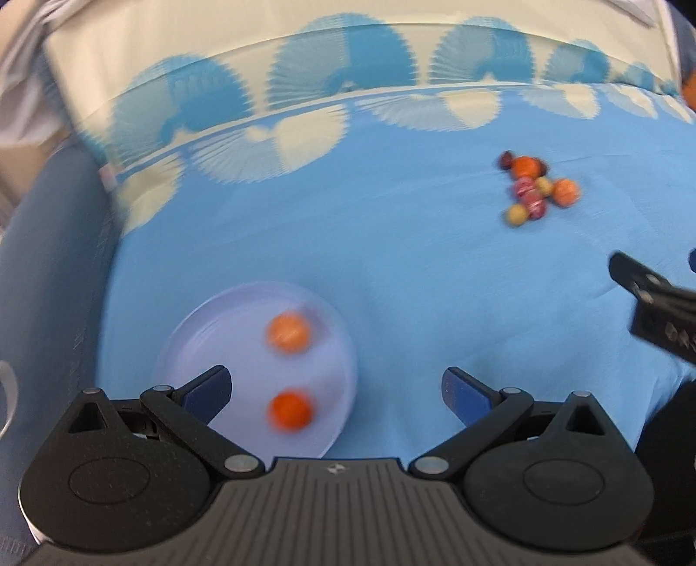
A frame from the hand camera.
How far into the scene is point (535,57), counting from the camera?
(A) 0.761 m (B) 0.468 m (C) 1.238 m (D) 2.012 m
B
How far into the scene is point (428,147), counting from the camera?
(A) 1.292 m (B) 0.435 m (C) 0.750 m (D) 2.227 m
B
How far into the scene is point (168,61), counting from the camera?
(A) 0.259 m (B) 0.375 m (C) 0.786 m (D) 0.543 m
B
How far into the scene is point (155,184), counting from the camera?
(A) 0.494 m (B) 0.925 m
A
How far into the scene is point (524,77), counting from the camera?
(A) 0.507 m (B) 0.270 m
A
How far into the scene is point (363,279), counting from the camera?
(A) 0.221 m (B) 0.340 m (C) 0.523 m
B
